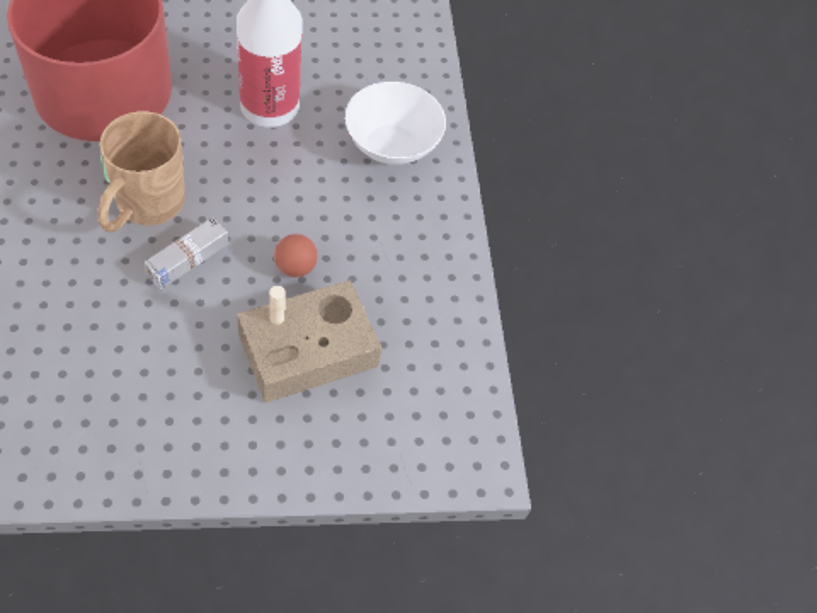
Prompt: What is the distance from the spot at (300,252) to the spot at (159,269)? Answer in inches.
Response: 5

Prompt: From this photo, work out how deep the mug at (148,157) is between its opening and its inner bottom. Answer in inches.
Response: 3

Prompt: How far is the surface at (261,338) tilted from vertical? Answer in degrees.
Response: 90

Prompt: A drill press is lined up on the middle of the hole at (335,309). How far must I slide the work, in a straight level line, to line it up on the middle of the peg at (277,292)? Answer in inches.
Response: 2

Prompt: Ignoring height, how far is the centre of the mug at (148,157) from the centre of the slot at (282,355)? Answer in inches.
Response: 10

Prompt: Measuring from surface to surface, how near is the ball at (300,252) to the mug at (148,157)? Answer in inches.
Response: 5

